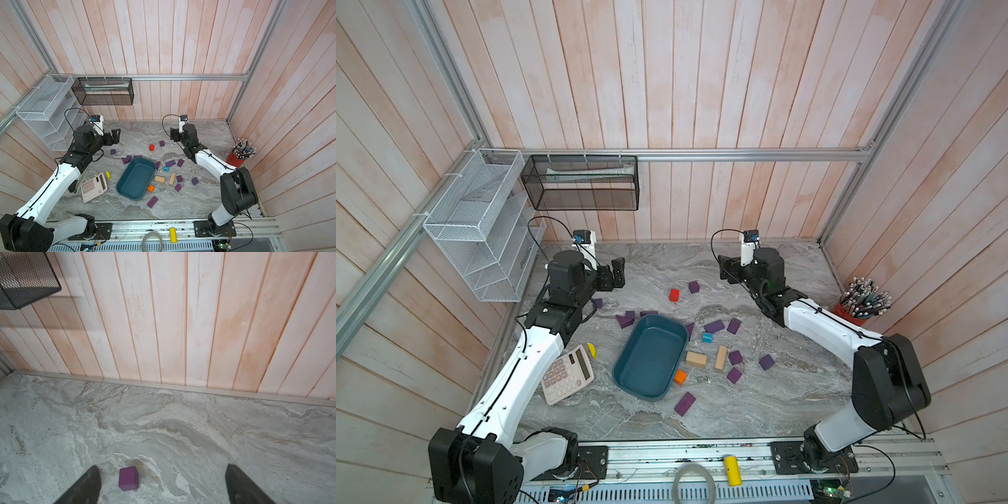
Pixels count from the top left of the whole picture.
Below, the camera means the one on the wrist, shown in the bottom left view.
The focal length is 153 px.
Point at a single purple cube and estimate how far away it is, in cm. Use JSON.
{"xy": [128, 477], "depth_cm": 28.0}
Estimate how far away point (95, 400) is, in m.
0.459
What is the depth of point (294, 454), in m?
0.297
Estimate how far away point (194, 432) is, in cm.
35.2
